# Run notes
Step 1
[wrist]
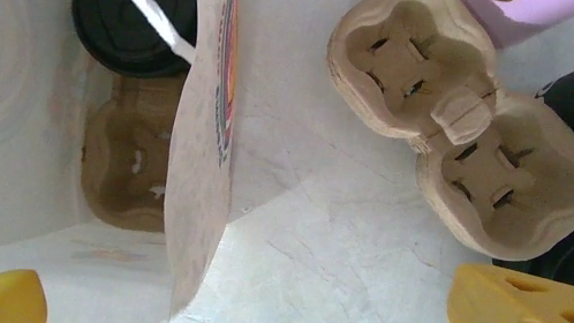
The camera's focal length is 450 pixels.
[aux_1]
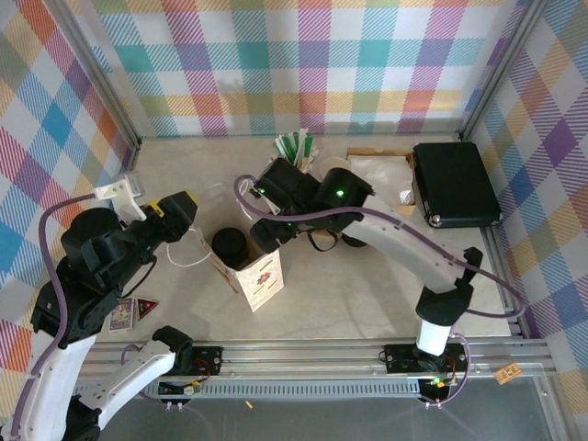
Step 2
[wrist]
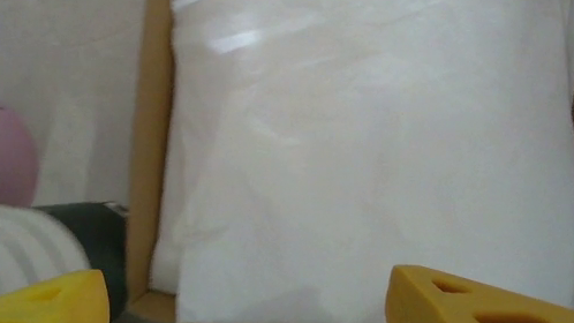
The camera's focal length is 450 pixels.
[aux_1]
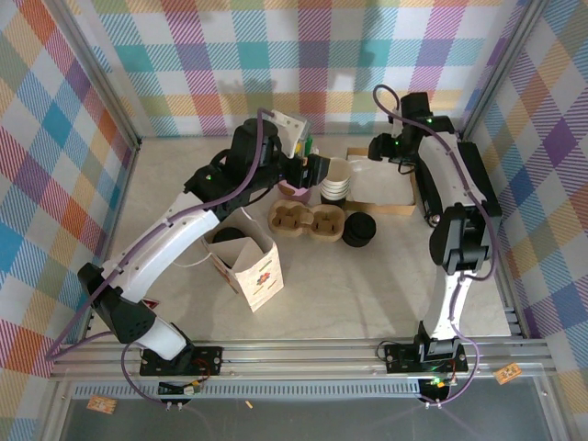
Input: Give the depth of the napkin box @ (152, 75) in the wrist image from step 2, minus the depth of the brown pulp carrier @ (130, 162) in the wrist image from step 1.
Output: -13.1 cm.
